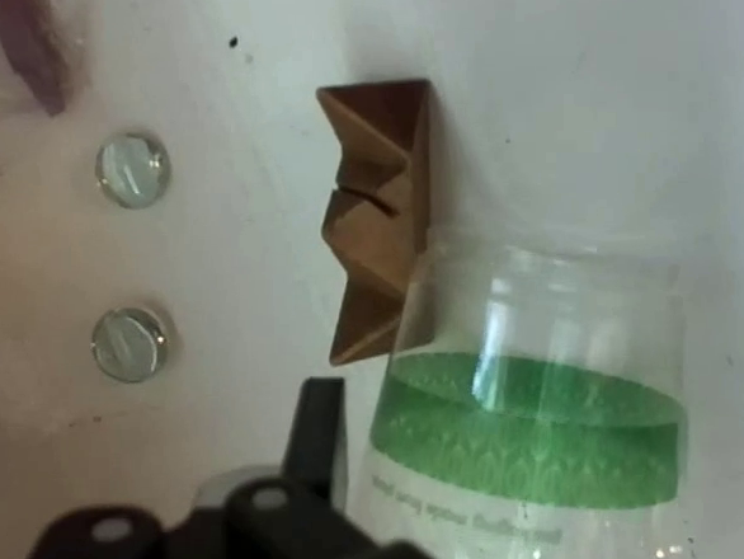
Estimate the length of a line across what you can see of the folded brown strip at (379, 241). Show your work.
Actual size ≈ 6.1 cm
Edge pixels: (374, 83), (384, 353)
Apparent size = √((384 - 374)² + (353 - 83)²) = 270 px
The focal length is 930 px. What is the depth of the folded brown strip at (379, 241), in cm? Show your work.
Depth = focal length · actual size / apparent size = 930 · 6.1 / 270 = 21.0 cm
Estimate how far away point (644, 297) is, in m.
0.212
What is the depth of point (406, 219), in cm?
20.3
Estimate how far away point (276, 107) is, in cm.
21.8
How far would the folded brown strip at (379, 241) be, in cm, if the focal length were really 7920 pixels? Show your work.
Depth = focal length · actual size / apparent size = 7920 · 6.1 / 270 = 178.9 cm
